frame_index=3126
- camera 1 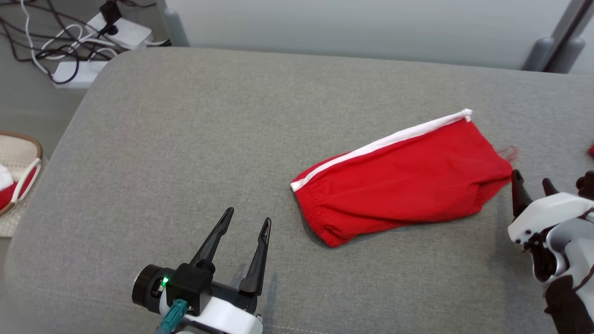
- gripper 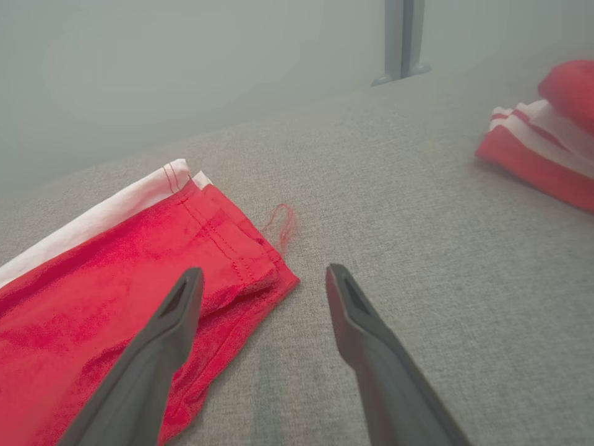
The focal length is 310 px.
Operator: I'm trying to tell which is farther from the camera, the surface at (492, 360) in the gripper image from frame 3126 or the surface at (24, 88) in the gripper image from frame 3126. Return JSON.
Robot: {"estimate": "surface at (24, 88) in the gripper image from frame 3126"}
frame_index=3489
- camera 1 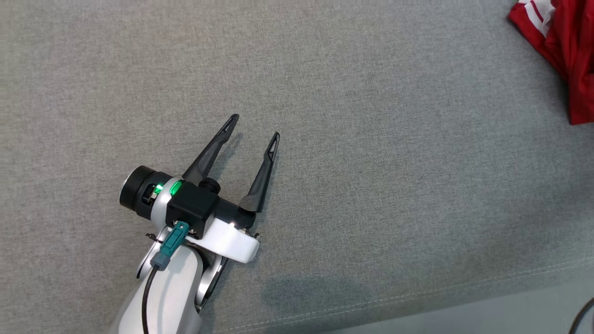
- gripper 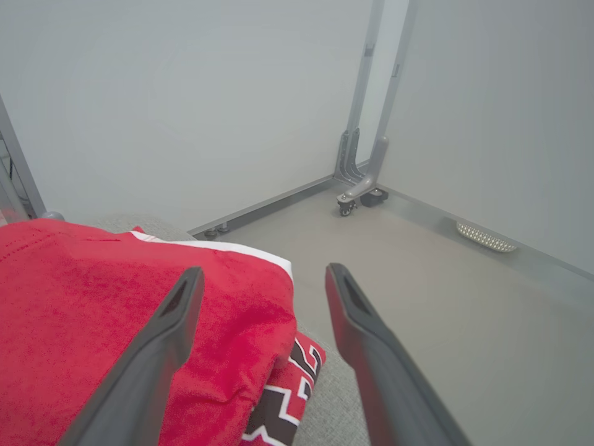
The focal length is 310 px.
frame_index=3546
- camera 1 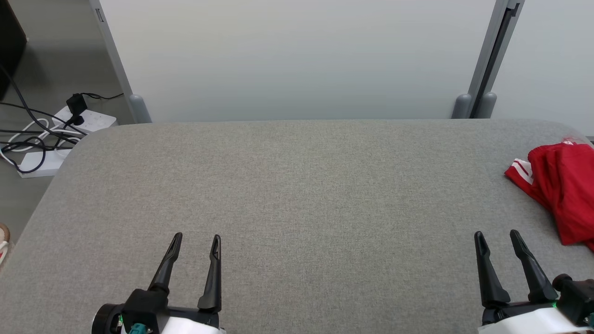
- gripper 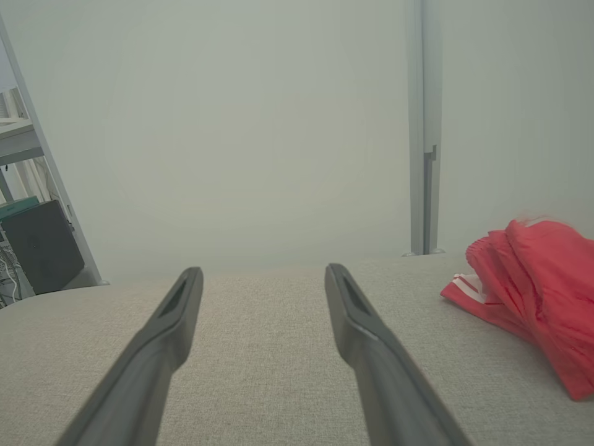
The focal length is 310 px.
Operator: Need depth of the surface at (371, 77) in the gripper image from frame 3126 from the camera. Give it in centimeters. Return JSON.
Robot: {"estimate_cm": 60.6}
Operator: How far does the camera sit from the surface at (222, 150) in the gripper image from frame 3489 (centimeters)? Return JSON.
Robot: {"estimate_cm": 76.3}
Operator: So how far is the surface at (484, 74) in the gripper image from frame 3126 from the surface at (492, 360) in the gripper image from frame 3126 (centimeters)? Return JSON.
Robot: {"estimate_cm": 25.8}
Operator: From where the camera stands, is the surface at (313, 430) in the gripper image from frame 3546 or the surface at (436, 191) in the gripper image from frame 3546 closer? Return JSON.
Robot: {"estimate": "surface at (313, 430) in the gripper image from frame 3546"}
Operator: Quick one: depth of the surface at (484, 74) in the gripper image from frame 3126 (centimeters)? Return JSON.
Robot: {"estimate_cm": 29.3}
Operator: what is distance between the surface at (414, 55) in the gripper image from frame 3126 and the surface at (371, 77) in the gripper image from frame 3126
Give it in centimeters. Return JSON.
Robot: {"estimate_cm": 7.9}
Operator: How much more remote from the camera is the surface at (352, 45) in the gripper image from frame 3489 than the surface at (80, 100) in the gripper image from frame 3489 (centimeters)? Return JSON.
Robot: {"estimate_cm": 45.4}
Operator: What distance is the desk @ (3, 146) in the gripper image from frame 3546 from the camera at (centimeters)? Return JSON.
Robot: {"estimate_cm": 84.7}
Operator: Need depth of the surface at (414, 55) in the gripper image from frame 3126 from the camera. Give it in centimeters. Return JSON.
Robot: {"estimate_cm": 58.8}
